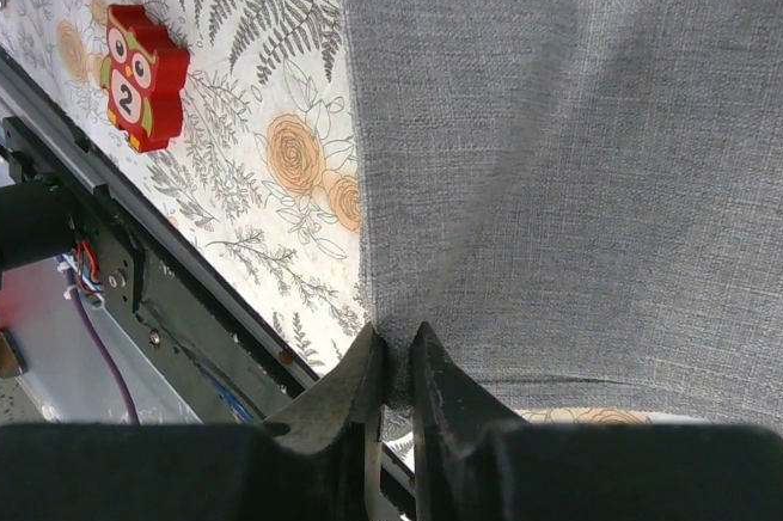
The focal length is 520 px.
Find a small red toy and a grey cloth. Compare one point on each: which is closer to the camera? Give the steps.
Small red toy: at (145, 65), depth ≈ 26.9 cm
Grey cloth: at (630, 130), depth ≈ 15.5 cm
Depths: 15.5 < 26.9
Answer: grey cloth
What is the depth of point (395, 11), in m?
0.130
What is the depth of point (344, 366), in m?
0.106
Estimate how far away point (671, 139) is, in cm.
15.1
